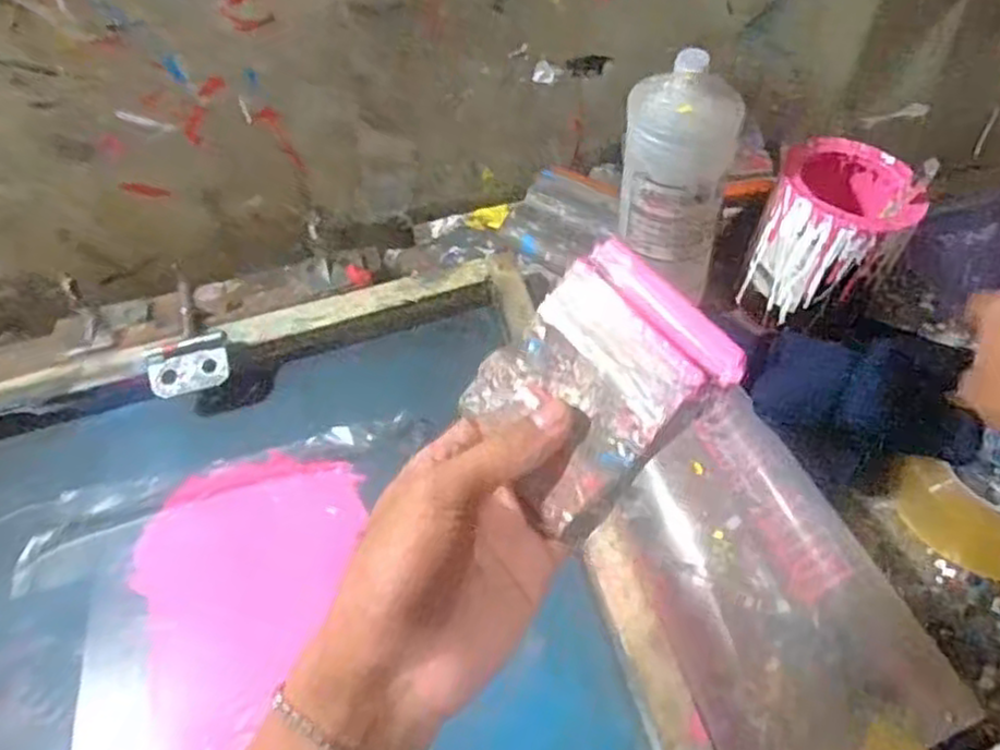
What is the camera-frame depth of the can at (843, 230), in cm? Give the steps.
Opposite edges: (851, 139), (781, 325)
Physical size across the view ~ 16.2 cm
Apparent size = sqrt((851 - 781)**2 + (325 - 139)**2) = 199 px
Focal length ~ 790 px
Depth = focal length * physical size / apparent size = 790 * 16.2 / 199 = 64.3 cm
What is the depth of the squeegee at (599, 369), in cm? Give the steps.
Opposite edges: (719, 327), (529, 518)
Physical size across the view ~ 10.4 cm
Apparent size = sqrt((719 - 529)**2 + (518 - 327)**2) = 269 px
Depth = focal length * physical size / apparent size = 790 * 10.4 / 269 = 30.5 cm
